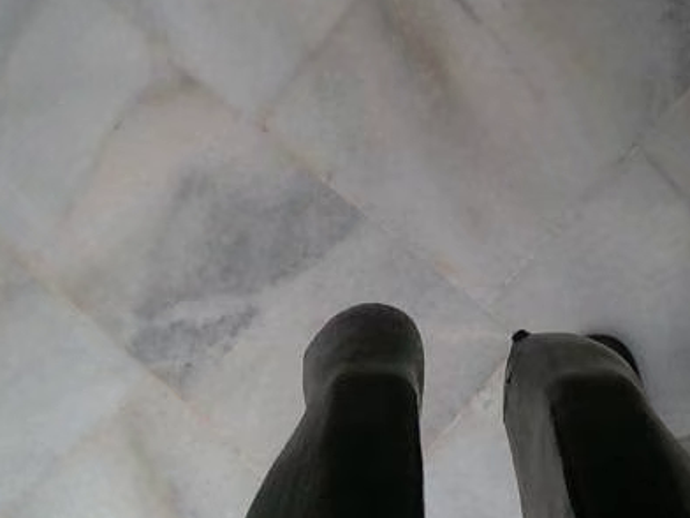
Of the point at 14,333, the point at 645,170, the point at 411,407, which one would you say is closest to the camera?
the point at 411,407

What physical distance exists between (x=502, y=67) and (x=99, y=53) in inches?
15.73

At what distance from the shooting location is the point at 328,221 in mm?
667

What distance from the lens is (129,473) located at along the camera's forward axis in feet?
2.34

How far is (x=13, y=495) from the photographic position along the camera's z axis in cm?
74.5

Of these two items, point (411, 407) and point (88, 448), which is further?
point (88, 448)

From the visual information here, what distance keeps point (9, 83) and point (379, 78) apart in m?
0.39

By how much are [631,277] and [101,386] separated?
51.7 cm

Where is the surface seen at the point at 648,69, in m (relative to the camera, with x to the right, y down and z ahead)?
(0.264, -0.165, 0.600)

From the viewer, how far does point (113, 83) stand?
725 millimetres

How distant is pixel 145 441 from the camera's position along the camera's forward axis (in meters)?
0.71

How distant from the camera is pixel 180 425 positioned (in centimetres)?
69.9

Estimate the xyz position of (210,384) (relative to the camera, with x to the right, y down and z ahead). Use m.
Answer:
(-0.129, 0.122, 0.692)

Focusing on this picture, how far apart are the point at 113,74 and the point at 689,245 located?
1.864 ft

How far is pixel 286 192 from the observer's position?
678 millimetres

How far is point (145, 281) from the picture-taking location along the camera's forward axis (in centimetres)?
71.2

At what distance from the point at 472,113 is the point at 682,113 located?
18.1 cm

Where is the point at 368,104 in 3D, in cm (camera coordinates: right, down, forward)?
(2.3, -14.2, 66.0)

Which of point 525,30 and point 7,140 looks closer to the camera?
point 525,30

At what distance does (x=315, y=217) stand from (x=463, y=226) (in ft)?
0.45

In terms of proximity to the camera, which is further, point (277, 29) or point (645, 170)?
point (277, 29)

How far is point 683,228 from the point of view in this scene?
0.59 meters

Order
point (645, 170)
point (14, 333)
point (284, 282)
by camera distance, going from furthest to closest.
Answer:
1. point (14, 333)
2. point (284, 282)
3. point (645, 170)
